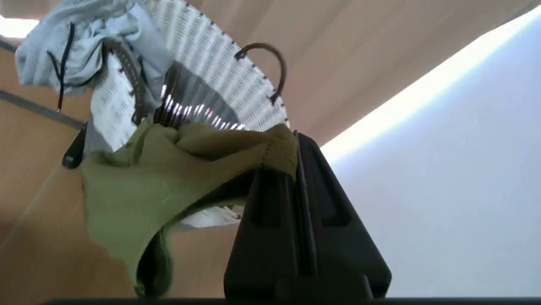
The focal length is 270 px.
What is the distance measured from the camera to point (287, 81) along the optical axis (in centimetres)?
99.7

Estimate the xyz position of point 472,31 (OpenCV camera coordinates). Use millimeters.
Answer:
(576, -345, 765)

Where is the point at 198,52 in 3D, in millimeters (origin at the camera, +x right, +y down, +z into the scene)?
(-173, -247, 670)

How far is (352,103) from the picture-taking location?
103.2cm

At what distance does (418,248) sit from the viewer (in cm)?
65.2

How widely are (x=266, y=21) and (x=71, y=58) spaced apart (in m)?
0.552

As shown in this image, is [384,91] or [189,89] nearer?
[189,89]

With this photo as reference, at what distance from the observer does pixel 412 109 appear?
821 millimetres

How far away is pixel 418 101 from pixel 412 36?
18.9 centimetres

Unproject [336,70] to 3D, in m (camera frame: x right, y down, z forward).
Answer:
(0.234, -0.288, 0.951)

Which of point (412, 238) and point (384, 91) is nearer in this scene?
point (412, 238)

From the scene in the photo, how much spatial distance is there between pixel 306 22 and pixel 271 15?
0.341 ft

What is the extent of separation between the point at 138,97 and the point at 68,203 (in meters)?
0.458

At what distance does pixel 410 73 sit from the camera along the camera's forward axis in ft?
2.937

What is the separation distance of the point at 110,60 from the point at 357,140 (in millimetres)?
799

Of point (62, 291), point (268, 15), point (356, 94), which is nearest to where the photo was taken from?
point (62, 291)

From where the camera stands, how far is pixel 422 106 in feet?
2.617

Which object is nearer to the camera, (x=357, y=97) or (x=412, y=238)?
(x=412, y=238)

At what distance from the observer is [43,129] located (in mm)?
701

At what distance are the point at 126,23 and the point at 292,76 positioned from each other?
0.645 m

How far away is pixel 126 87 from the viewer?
39.6cm

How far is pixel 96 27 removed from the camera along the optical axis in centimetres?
39.3

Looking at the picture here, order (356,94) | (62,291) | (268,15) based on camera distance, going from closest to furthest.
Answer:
1. (62,291)
2. (268,15)
3. (356,94)
